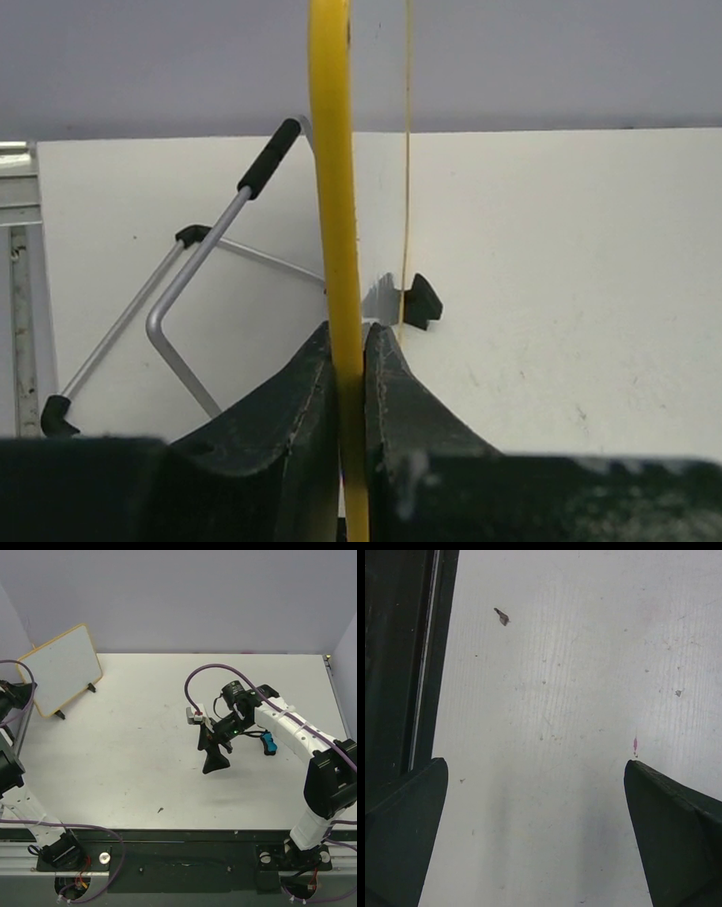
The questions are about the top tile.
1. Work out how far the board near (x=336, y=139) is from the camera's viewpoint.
8.2 cm.
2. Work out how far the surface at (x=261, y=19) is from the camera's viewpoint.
41.0 cm.
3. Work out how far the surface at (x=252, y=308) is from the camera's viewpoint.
36.0 cm.
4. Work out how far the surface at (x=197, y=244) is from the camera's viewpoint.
38.3 cm.
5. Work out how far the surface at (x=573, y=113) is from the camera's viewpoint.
60.8 cm.
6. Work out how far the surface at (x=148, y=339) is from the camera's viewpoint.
32.9 cm.
